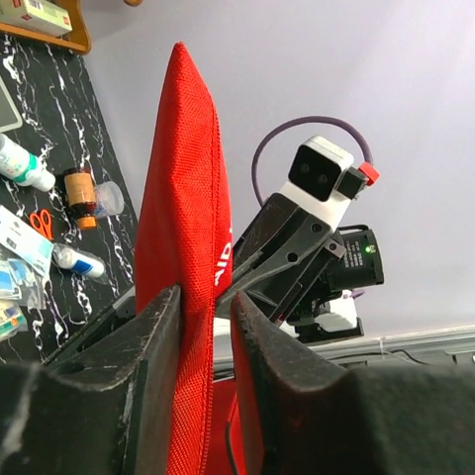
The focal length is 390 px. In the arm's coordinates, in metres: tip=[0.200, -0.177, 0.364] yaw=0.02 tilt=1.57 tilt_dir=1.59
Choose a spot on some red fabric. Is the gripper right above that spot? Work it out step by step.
Red fabric: pixel (183, 235)
Going straight down, the gripper lands at: (203, 289)
Gap right in the image: about -0.022 m
Gap up in the image: about 0.010 m
Image right, in the arm's axes = (cos(yaw), sin(yaw)) = (cos(0.02), sin(0.02)) = (1.000, 0.020)
Image up, in the arm's axes = (-sin(yaw), cos(yaw)) = (-0.020, 1.000)
Move = gap right * image right + gap up * image up = -0.022 * (1.000, 0.020) + 0.010 * (-0.020, 1.000) = (-0.022, 0.010) m
Goal = tip + move = (0.200, -0.177) + (-0.022, 0.010) = (0.178, -0.167) m
Length of the move = sqrt((-0.022)^2 + 0.010^2) = 0.024 m
Lined up (within 0.02 m)? 0.024 >= 0.02, so no
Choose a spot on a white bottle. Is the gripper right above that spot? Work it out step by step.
White bottle: pixel (3, 155)
Going straight down, the gripper lands at: (203, 289)
Gap right in the image: about 0.075 m (as if seen from straight overhead; perspective puts the point's pixel left of the landing spot)
Gap up in the image: about 0.313 m
Image right, in the arm's axes = (cos(yaw), sin(yaw)) = (cos(0.02), sin(0.02)) = (1.000, 0.020)
Image up, in the arm's axes = (-sin(yaw), cos(yaw)) = (-0.020, 1.000)
Move = gap right * image right + gap up * image up = 0.075 * (1.000, 0.020) + 0.313 * (-0.020, 1.000) = (0.069, 0.315) m
Goal = tip + move = (0.200, -0.177) + (0.069, 0.315) = (0.269, 0.138) m
Length of the move = sqrt(0.069^2 + 0.315^2) = 0.322 m
Lined up (within 0.02 m)? 0.322 >= 0.02, so no
